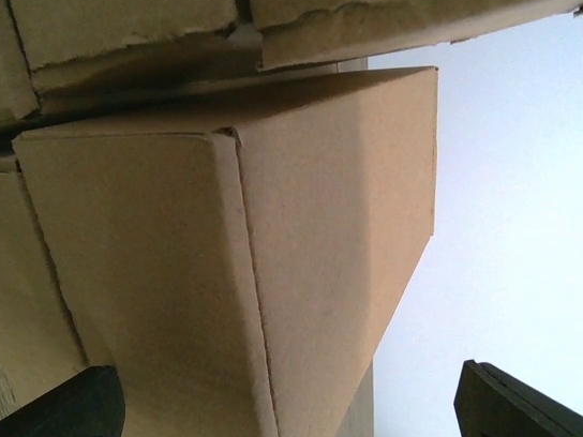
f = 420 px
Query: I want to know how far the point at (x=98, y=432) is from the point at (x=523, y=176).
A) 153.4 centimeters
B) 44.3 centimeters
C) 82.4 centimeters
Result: B)
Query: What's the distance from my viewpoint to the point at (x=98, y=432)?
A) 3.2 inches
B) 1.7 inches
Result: A)
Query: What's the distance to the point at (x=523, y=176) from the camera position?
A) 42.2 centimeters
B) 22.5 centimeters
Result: A)
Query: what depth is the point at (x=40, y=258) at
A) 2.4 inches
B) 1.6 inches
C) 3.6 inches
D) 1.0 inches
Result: C)
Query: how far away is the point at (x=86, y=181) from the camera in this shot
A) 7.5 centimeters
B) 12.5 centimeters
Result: A)
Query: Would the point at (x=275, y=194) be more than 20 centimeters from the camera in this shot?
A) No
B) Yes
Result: A)
